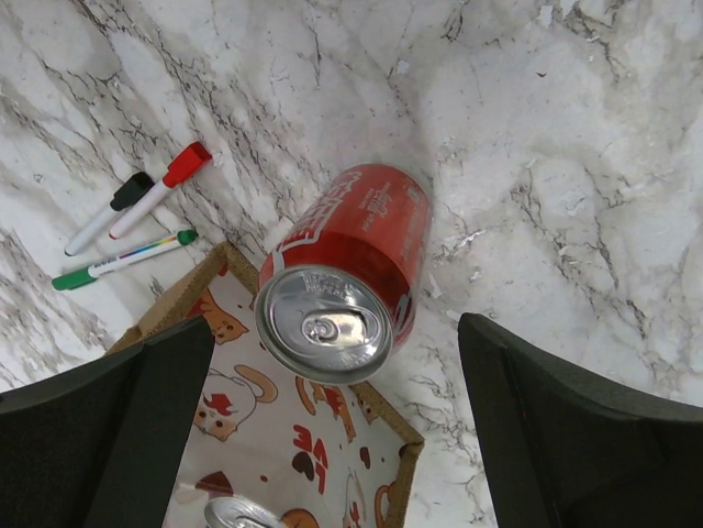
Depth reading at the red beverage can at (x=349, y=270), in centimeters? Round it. 15 cm
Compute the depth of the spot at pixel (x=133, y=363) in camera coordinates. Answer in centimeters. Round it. 10 cm
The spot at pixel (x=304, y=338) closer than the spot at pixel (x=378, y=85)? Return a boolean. true
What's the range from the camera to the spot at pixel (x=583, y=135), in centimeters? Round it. 21 cm
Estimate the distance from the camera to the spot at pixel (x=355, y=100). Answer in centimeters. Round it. 23 cm
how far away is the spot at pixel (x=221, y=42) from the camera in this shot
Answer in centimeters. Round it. 23 cm
